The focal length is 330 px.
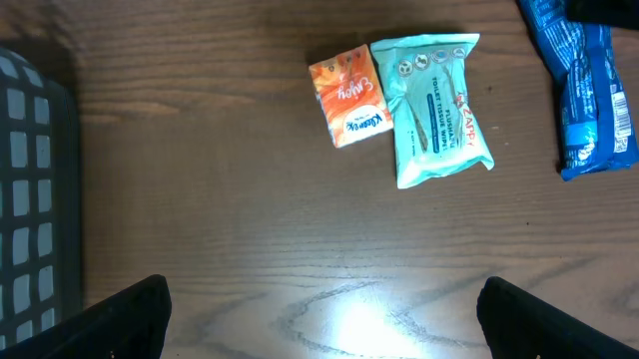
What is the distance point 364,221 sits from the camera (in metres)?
0.30

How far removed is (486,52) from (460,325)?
25.4 centimetres

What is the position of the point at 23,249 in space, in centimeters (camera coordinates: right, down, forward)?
(-22.8, 5.3, 24.5)

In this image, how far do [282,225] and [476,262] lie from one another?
18.4 centimetres

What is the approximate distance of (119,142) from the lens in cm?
31.6

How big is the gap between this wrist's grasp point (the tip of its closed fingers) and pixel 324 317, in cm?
23.4

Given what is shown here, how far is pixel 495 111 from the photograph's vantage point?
29.4 centimetres

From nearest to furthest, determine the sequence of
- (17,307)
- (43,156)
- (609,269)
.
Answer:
(17,307) → (43,156) → (609,269)

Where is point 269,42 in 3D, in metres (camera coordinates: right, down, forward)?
(-0.050, -0.131, 0.306)

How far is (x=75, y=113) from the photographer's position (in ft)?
1.03

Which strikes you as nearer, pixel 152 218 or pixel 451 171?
pixel 451 171

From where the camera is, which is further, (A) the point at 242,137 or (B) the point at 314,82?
(A) the point at 242,137

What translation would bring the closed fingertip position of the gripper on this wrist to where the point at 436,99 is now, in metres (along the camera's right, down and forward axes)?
(0.092, -0.098, 0.162)

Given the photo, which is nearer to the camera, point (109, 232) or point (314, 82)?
point (314, 82)

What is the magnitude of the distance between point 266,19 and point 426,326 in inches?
12.86

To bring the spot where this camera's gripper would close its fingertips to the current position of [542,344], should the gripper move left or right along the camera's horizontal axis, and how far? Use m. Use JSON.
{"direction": "right", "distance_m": 0.048}

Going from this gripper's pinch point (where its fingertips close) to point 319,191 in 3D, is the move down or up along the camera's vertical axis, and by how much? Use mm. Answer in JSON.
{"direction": "up", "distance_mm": 23}

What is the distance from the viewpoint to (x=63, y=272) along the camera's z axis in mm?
290

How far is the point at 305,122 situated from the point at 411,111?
0.10 meters

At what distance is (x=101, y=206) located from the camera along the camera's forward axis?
31.9 centimetres

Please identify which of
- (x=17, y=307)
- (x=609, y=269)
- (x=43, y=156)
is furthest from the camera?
(x=609, y=269)

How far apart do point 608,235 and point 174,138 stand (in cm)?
41.3

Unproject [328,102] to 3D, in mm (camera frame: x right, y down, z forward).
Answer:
(6, -67, 275)

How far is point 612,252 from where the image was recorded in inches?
11.43

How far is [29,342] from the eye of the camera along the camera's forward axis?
2.40 inches

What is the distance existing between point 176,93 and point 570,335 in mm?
334

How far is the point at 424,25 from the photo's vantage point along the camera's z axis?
29.6 cm
